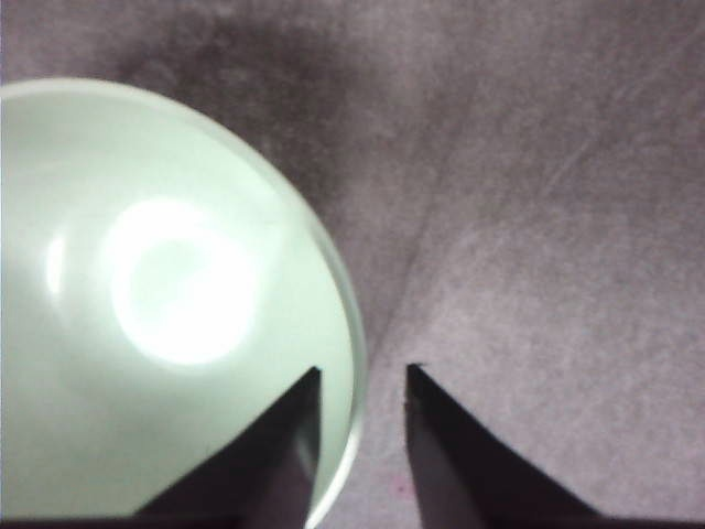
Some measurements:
Query: From where this photo was taken, how far away is the spot at [486, 269], in centimetres? Round it. Just the number.
Result: 16
Query: What distance separates the bowl seen at [165, 288] from the camera, in centimetres? Round it. Just the number.
Result: 17
Query: I need to know if the spot at [25, 483] is closer than 40cm to the camera.
Result: Yes
Query: In this picture, how far from the camera is the spot at [622, 400], in centimetres? Round it. Just the number.
Result: 17
Query: Measure how far the spot at [121, 323] and the bowl seen at [165, 288] are from each other. Measure in centimetres. Round it. Just the number.
Result: 2
Query: Let me know the depth of the spot at [263, 21]. Measure in centimetres. Round it. Just the number.
Result: 15
Query: So how far away from us is the spot at [57, 42] in this picture, in centimetres? Round it. Just the number.
Result: 16
Query: From the viewpoint of this shot, is the spot at [171, 330] under 8cm away?
Result: No
